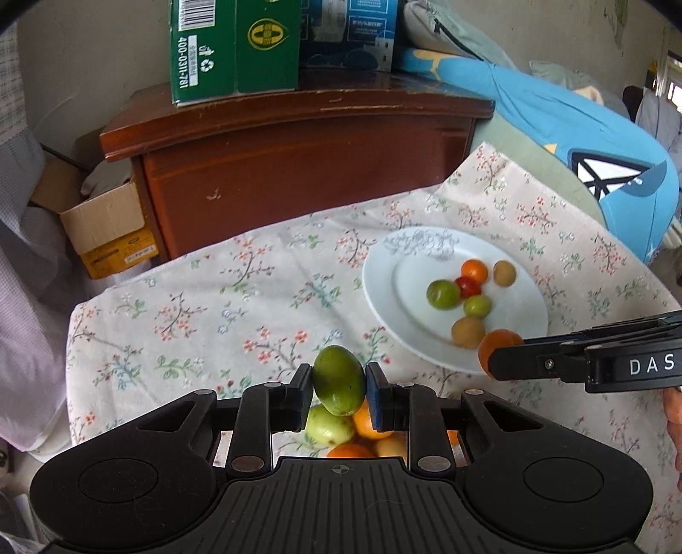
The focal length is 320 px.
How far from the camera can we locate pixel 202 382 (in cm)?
23.1

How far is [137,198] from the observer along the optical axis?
1.139 feet

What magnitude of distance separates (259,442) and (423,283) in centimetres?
27.5

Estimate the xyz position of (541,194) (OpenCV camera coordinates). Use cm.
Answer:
(26.3, -13.2, 34.6)

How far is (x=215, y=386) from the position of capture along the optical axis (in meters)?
0.230

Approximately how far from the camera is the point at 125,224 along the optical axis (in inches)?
14.13

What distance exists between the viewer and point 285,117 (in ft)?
0.847

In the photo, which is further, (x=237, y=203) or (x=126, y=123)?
(x=237, y=203)

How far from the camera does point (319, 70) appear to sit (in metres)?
0.413

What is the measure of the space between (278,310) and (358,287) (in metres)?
0.081

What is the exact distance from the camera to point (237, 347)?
25.7 centimetres

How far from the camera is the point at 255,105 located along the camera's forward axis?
0.773 ft

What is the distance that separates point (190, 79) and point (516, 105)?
40.4 centimetres

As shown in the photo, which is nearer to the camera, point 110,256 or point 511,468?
point 511,468

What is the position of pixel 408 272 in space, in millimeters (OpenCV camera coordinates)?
(69, -22, 328)

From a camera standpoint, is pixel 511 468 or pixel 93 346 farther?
pixel 93 346

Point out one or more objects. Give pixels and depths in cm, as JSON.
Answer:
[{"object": "cardboard box", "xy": [106, 230], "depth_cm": 34.4}, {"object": "green carton", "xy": [232, 47], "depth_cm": 19.2}, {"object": "wooden cabinet", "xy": [307, 170], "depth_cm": 33.0}, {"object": "white plate", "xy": [383, 272], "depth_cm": 31.4}, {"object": "pale green fruit", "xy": [328, 424], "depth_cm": 19.6}, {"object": "green oval fruit", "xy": [339, 381], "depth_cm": 14.2}]

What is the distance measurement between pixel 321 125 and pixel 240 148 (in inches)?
3.44
